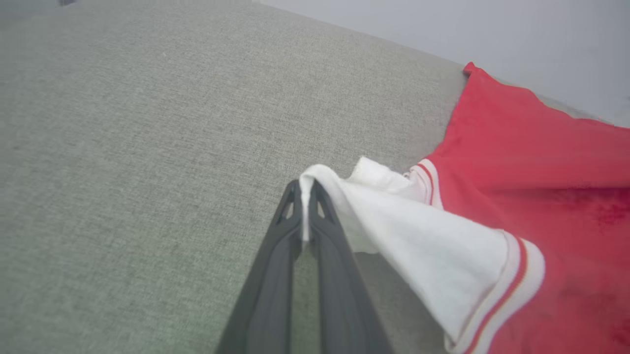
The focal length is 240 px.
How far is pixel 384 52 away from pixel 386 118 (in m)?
0.150

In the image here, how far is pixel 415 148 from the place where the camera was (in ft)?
0.638

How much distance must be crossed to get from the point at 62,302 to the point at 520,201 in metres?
0.295

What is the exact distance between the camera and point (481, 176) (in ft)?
0.620

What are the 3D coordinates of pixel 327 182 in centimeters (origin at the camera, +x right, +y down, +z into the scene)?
(0.6, 0.5, 9.4)

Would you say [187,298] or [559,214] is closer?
[187,298]

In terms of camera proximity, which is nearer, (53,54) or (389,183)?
(389,183)

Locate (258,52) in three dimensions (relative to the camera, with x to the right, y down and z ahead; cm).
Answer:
(-5.4, -11.9, 24.2)

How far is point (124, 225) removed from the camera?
12.1 centimetres

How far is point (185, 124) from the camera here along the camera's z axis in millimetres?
164

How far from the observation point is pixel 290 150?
168mm

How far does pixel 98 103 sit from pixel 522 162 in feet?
1.097

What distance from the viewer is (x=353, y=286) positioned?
0.060 m

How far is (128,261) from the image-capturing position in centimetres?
11.3

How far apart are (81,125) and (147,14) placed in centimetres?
18.6

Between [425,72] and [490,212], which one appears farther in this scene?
[425,72]

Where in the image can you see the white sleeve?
(432, 260)

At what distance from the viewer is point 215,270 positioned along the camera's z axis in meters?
0.118
